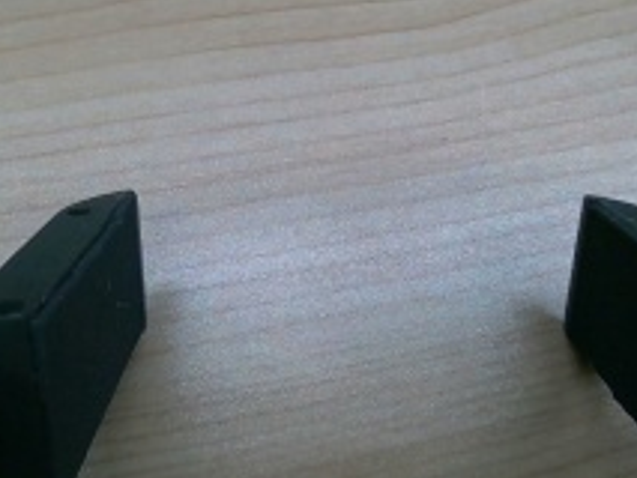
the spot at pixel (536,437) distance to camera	10.4 cm
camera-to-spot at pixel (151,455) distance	10.0 cm
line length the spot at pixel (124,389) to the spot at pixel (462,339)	5.6 cm
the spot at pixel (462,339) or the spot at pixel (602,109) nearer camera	The spot at pixel (462,339)
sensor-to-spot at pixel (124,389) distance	10.4 cm
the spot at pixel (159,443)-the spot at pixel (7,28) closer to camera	The spot at pixel (159,443)
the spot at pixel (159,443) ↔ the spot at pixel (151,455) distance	0.2 cm
